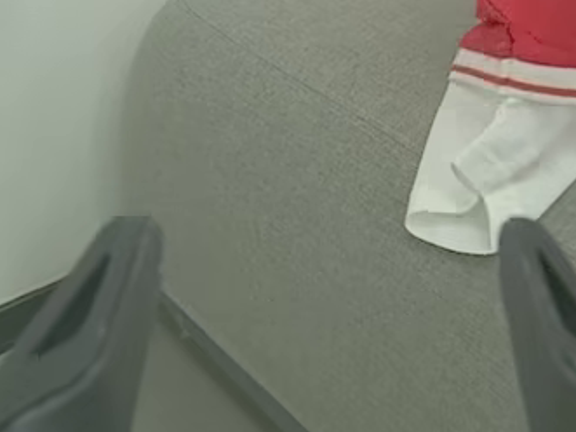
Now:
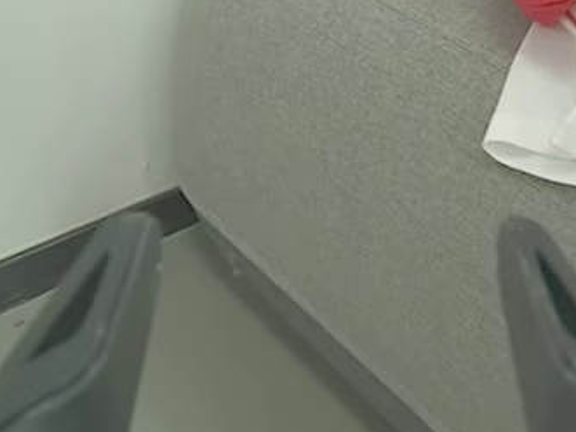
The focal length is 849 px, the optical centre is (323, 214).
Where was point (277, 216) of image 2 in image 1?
[216, 283]
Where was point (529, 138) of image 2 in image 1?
[443, 204]
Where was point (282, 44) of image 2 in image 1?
[216, 123]
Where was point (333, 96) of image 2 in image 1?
[262, 172]
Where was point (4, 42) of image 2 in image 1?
out of view
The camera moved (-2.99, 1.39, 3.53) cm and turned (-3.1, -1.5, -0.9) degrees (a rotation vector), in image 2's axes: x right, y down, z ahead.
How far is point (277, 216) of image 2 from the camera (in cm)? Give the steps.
In image 1: (216, 283)
Lens distortion: small
Corrected for the turn = (216, 283) rotated by (3.1, 1.5, 0.9) degrees = (238, 235)
Parallax in x = 238 - 277 = -39 px
Pixels from centre = 238 - 323 = -85 px
Depth = (focal length × move right - pixels from centre × move ahead) / parallax = (849 × (-2.99) - (-85) × 3.53) / (-39) = (-2538.51 - (-300.05)) / (-39) = -2238.46 / (-39) = 57.4 cm
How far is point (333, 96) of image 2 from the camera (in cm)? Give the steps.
In image 1: (262, 172)
Lens distortion: small
Corrected for the turn = (262, 172) rotated by (3.1, 1.5, 0.9) degrees = (285, 125)
Parallax in x = 285 - 333 = -48 px
Pixels from centre = 285 - 323 = -38 px
Depth = (focal length × move right - pixels from centre × move ahead) / parallax = (849 × (-2.99) - (-38) × 3.53) / (-48) = (-2538.51 - (-134.14)) / (-48) = -2404.37 / (-48) = 50.1 cm
